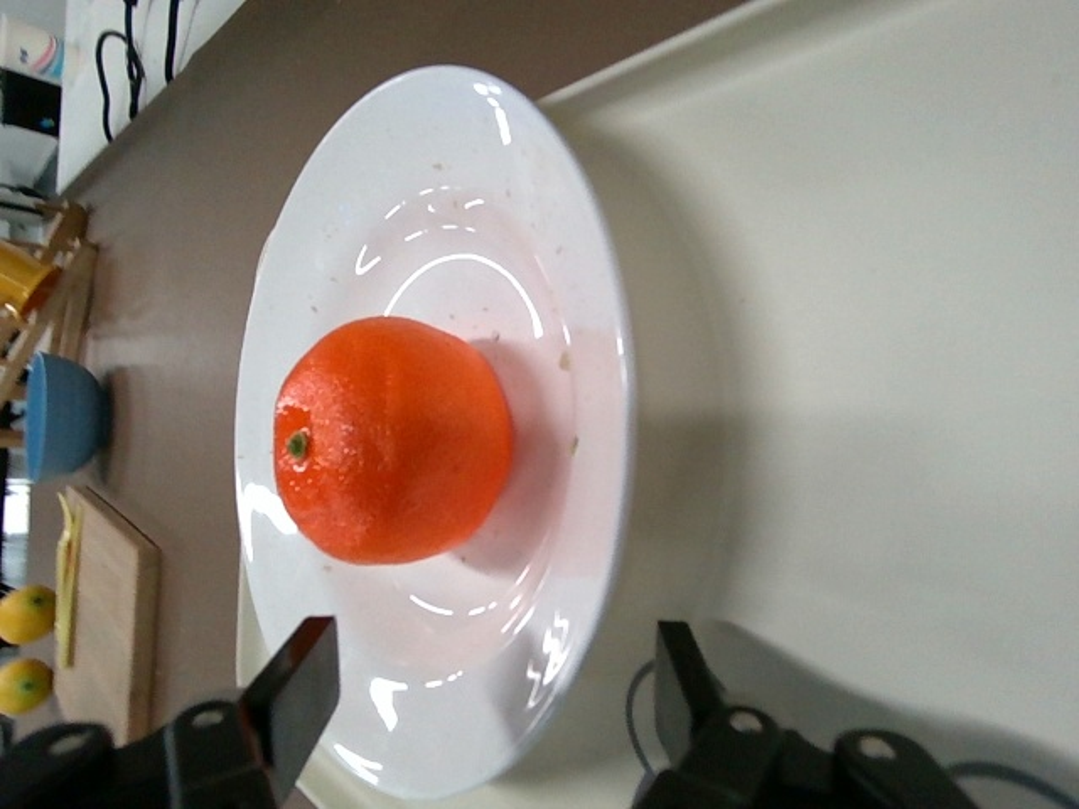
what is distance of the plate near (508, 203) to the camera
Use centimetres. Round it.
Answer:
Close to 18 cm.
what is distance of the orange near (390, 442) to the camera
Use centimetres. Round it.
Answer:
Close to 16 cm.
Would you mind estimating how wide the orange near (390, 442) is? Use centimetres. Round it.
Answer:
Looks like 7 cm.
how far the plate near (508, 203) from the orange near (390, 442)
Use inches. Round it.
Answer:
3 in or so.
